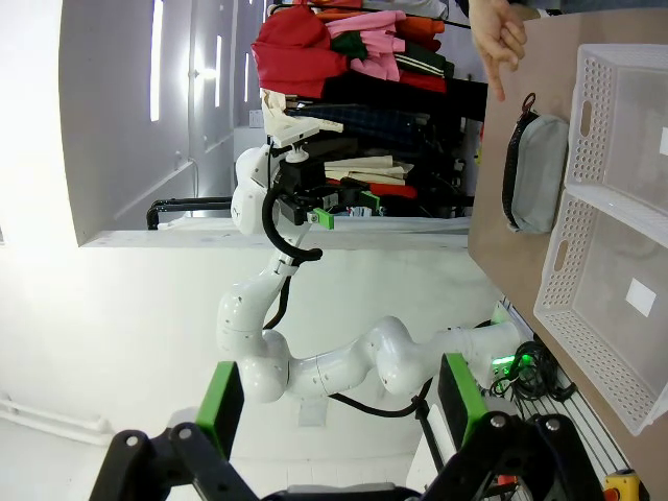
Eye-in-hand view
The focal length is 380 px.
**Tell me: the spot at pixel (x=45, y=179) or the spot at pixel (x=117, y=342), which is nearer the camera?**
spot at pixel (x=45, y=179)

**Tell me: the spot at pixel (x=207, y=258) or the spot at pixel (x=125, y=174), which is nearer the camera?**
spot at pixel (x=207, y=258)

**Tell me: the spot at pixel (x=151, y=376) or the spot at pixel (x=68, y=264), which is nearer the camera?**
spot at pixel (x=68, y=264)

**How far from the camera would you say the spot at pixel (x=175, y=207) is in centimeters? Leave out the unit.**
220

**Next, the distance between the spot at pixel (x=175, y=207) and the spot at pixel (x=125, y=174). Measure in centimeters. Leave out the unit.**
73

